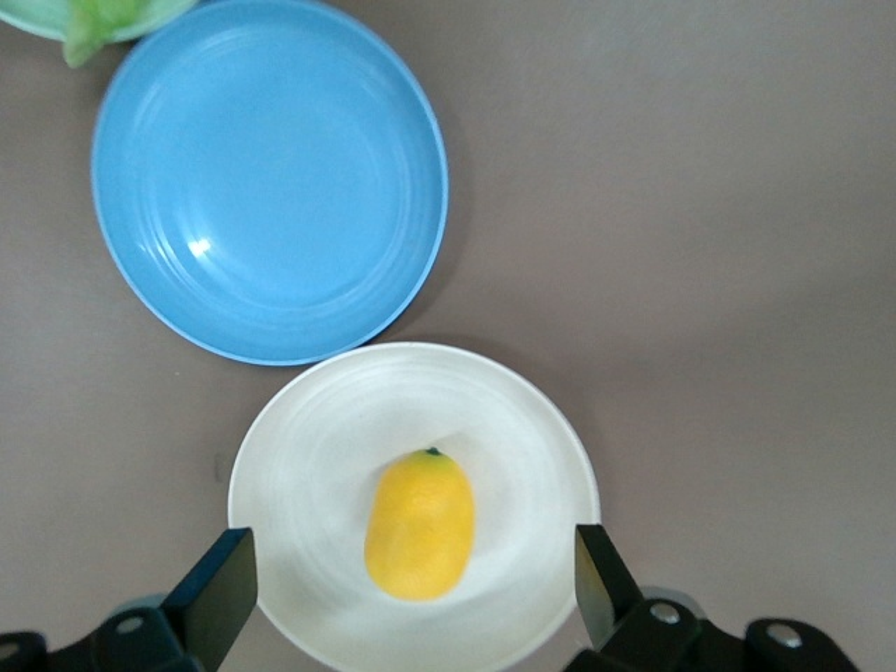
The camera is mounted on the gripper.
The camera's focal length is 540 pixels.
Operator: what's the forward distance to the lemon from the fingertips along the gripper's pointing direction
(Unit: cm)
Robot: about 11.5 centimeters
